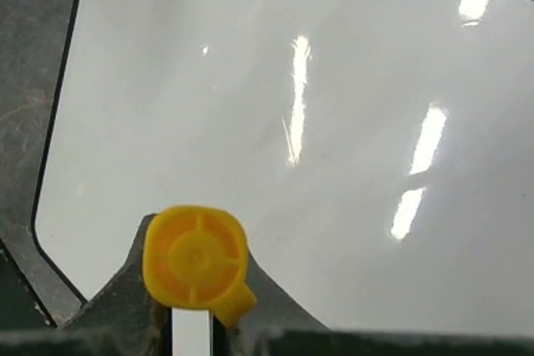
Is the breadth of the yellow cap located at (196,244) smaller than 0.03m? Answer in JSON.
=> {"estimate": true}
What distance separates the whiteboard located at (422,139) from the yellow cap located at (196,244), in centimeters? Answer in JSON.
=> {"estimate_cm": 18.1}
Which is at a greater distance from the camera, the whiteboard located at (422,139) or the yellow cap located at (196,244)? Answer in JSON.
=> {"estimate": "whiteboard"}
